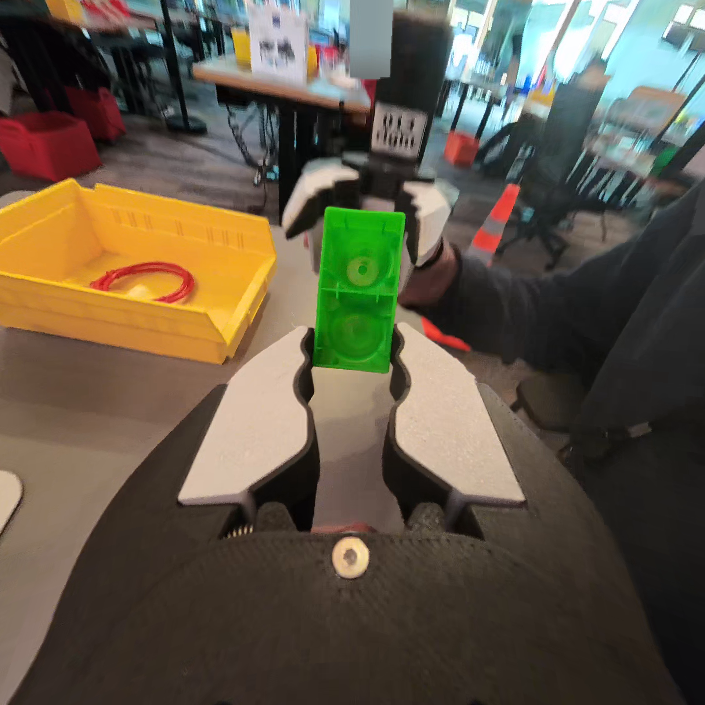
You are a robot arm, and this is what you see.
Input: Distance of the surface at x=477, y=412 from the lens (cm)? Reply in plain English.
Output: The surface at x=477, y=412 appears at a camera distance of 8.2 cm.
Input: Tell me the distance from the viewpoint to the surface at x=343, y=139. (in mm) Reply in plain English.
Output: Measured from the camera, the surface at x=343, y=139 is 2135 mm away.
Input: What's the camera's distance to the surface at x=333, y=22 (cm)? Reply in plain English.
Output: The camera sees the surface at x=333, y=22 at a depth of 412.4 cm.
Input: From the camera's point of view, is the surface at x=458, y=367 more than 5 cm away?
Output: Yep
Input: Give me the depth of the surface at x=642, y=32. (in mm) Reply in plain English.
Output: The range from the camera to the surface at x=642, y=32 is 3792 mm.
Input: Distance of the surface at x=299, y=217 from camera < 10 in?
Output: Yep
